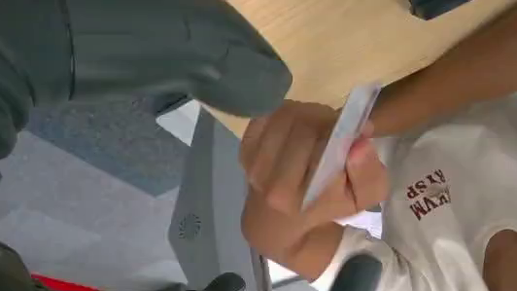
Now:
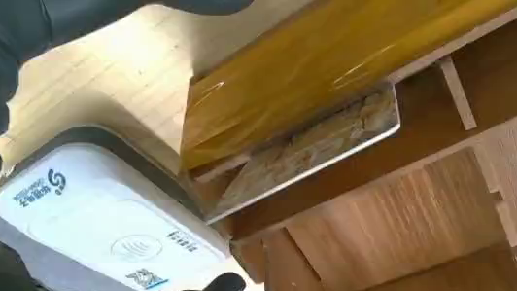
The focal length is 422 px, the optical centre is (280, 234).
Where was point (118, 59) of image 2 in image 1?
out of view
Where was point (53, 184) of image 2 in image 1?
out of view
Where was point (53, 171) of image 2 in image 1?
out of view
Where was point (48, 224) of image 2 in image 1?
out of view
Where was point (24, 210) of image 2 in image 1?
out of view
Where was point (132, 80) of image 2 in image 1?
out of view
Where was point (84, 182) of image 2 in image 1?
out of view
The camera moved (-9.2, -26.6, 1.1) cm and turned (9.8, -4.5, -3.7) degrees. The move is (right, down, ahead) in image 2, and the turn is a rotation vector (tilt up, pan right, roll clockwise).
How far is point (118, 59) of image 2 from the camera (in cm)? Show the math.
Match in image 1: out of view, so can't triangulate
Depth ≈ 19.6 cm
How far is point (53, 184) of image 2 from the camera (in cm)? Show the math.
Match in image 1: out of view, so can't triangulate
Depth ≈ 21.5 cm
